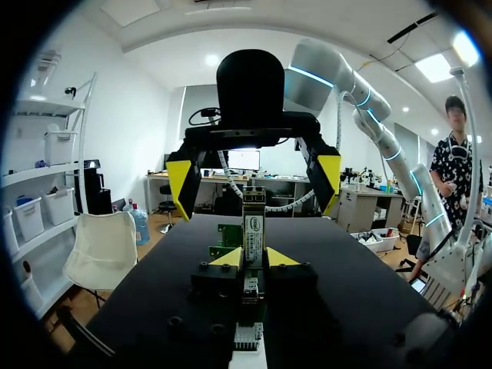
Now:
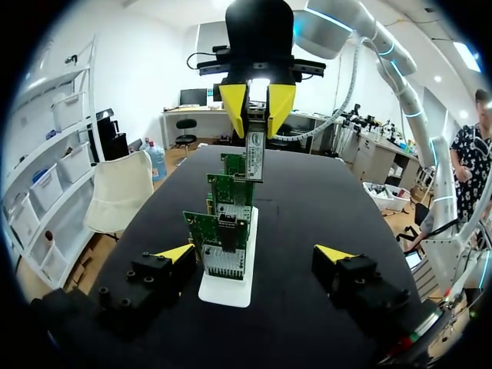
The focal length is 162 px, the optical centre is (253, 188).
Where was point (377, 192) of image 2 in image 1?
[366, 239]
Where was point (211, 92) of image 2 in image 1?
hidden
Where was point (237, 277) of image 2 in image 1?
[252, 349]
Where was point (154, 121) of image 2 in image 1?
[137, 183]
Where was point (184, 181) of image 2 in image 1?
[173, 250]
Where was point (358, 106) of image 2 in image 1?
hidden
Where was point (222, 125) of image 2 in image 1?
[205, 193]
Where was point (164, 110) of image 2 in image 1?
[148, 173]
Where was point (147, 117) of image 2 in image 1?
[132, 177]
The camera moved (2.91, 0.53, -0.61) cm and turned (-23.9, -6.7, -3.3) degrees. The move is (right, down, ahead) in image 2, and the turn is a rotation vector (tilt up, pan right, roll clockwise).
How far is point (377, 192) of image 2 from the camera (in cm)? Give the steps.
In image 1: (366, 239)
Lens distortion: too large to triangulate
Estimated depth ≈ 154.8 cm
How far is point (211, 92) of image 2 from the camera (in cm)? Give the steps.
In image 1: hidden, so can't triangulate
Estimated depth ≈ 268.6 cm
